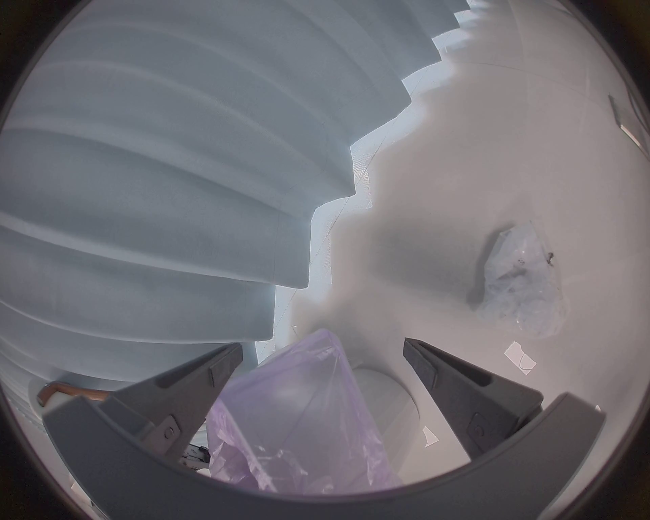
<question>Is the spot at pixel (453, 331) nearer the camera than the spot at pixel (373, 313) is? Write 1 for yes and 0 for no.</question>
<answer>1</answer>
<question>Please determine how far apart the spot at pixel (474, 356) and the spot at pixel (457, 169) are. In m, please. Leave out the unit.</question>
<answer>0.285</answer>
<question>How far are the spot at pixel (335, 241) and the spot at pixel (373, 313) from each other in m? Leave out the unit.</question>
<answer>0.179</answer>
